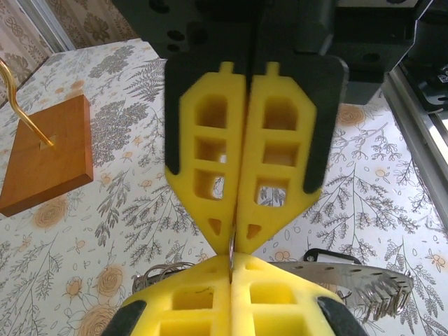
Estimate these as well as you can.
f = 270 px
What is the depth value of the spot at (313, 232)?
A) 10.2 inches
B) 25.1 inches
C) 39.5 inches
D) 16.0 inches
A
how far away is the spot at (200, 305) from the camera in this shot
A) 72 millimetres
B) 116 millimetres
A
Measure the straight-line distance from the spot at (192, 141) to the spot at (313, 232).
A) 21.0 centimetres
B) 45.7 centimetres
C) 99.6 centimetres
A
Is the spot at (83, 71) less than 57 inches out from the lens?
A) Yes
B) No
A
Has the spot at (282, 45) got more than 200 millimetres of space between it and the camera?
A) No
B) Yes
A
